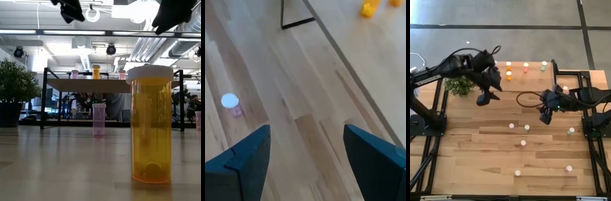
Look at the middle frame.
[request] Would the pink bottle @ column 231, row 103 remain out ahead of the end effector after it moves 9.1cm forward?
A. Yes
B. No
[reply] A. Yes
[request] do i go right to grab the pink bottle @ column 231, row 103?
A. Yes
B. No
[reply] B. No
